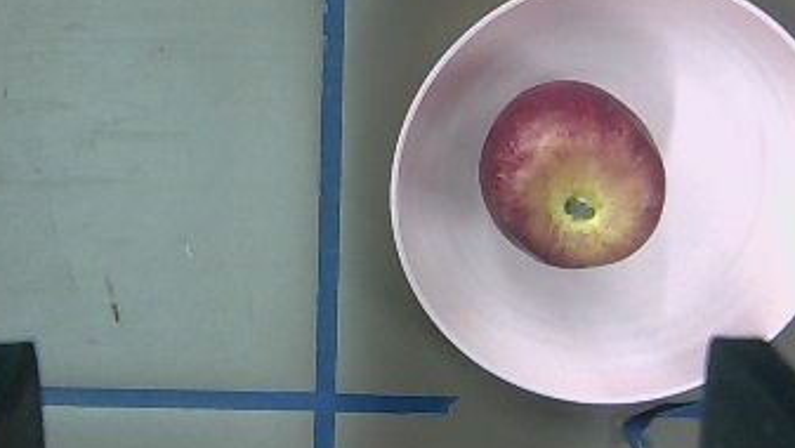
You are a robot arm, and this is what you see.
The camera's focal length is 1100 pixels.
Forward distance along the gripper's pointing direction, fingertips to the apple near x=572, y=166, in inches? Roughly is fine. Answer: 11 inches
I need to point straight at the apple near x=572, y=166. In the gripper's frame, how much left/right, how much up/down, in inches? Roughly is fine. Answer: Right by 4 inches, down by 2 inches
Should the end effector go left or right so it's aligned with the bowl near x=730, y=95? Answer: Right
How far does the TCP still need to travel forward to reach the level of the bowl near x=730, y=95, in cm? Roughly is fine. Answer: 34 centimetres
